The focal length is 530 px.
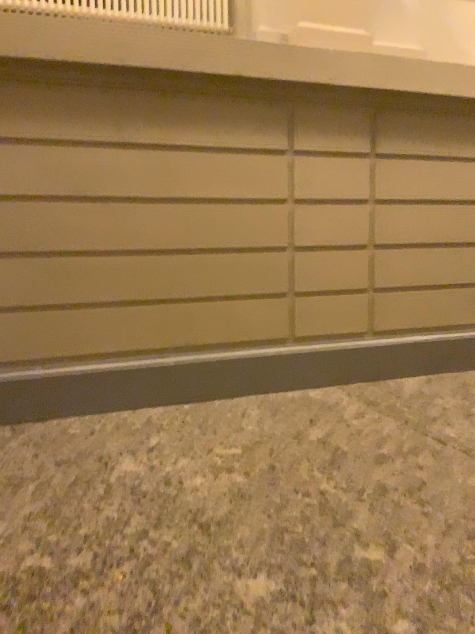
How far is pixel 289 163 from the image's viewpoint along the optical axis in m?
3.39

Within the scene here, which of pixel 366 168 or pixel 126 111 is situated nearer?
pixel 126 111

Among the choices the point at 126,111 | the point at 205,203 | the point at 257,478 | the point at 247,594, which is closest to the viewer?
the point at 247,594

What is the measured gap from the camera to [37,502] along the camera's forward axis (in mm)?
2008

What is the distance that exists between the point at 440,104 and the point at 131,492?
3297mm

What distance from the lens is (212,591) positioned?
1444 millimetres

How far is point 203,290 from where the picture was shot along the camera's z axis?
328cm

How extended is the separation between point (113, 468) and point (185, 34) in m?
2.39

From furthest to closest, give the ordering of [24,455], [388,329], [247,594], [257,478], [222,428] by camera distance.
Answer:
[388,329] > [222,428] > [24,455] > [257,478] > [247,594]

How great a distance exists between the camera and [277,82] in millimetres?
3268

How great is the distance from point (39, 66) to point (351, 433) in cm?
253

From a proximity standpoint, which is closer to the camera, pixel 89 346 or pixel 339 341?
pixel 89 346

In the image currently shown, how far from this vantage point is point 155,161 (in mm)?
3109

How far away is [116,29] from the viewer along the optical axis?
2859mm

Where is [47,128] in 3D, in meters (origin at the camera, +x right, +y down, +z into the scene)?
(-1.04, -0.99, 2.89)

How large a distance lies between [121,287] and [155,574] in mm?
1880

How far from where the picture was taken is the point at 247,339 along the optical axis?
3.42m

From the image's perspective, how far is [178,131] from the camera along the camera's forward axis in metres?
3.14

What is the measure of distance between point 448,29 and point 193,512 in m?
4.12

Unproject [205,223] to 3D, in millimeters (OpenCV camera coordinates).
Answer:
(-191, -535, 3246)

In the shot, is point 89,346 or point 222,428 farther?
point 89,346

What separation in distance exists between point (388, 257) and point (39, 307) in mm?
2333

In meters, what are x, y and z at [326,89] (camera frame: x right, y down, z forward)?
(0.58, -1.43, 3.41)
